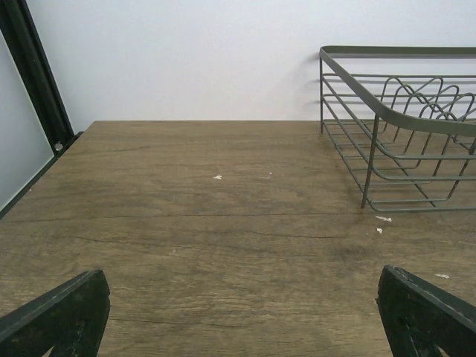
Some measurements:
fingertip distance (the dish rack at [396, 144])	401 millimetres
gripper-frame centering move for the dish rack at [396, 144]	222 millimetres right; 56 millimetres down
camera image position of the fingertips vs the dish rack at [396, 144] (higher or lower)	lower
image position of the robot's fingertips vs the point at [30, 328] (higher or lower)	higher
